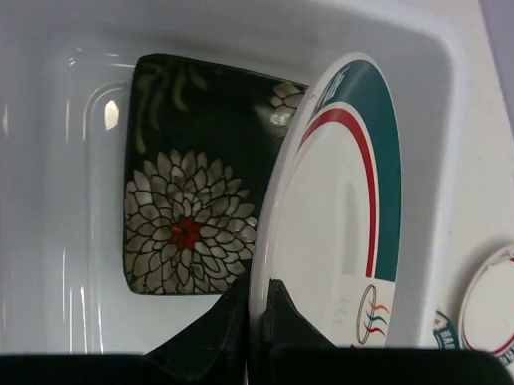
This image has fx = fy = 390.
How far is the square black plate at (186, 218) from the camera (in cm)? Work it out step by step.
Physical size ≈ 18.7 cm
Edges: (178, 293), (222, 65)
Size in the image = √((222 − 178)² + (293 − 65)²) = 232 px
Distance from the camera = focal length × physical size / size in the image = 390 × 18.7 / 232 = 31.4 cm
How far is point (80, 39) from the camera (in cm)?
28.8
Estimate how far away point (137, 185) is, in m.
0.297
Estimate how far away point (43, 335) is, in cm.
31.4
